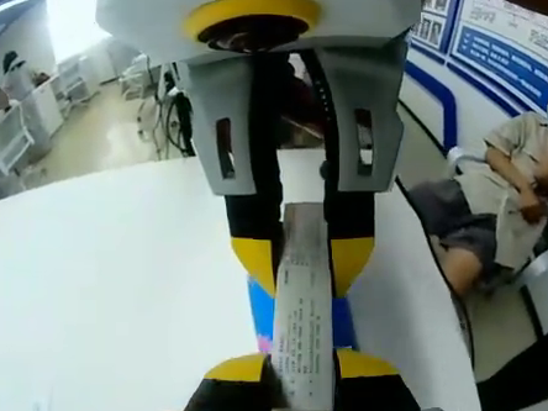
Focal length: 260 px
> the depth at the point at [336, 357]? Give it in inches. Tell me briefly.
3.9 inches from the camera.
> the depth at the point at [517, 265]? Give it in inches. Tell me briefly.
22.8 inches.
> What depth does the camera see the point at [369, 111] at? Give it in inches. Tell me briefly.
Close to 3.6 inches.
> Please give distance of the point at [422, 312] from the point at [369, 111]. Give it in inches. Answer in a sentence.
My estimate is 11.2 inches.
> camera-to-point at [484, 304] minus camera-to-point at [422, 312]? Give it in inches. Answer in a sentence.
The point at [484, 304] is farther by 26.5 inches.
> Please report the distance between the lens and the point at [522, 216]. Give it in inches. Answer in a sentence.
That's 23.8 inches.
> What distance separates the point at [480, 58] from the camera? Give it in inches. Tell me briefly.
45.7 inches, roughly.
> How distant is the point at [480, 58] from the point at [484, 304]? Give it in inches. Answer in a sentence.
They're about 63.7 inches apart.
